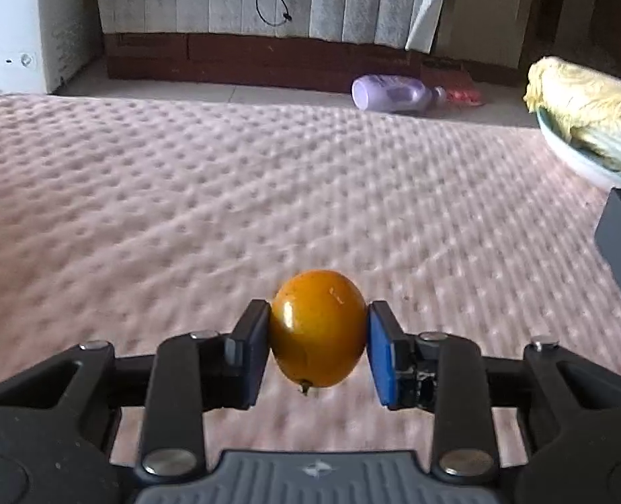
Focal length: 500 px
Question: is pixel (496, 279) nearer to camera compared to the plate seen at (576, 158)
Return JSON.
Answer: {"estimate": true}

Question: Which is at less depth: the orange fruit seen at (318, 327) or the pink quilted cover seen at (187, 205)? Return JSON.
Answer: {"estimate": "orange fruit"}

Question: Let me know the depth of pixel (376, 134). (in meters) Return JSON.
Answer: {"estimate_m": 0.419}

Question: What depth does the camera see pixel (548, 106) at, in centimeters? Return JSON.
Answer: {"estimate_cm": 42.9}

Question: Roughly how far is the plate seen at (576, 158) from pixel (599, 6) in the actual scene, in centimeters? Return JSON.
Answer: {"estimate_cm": 338.2}

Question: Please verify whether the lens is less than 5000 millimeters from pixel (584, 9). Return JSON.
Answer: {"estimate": true}

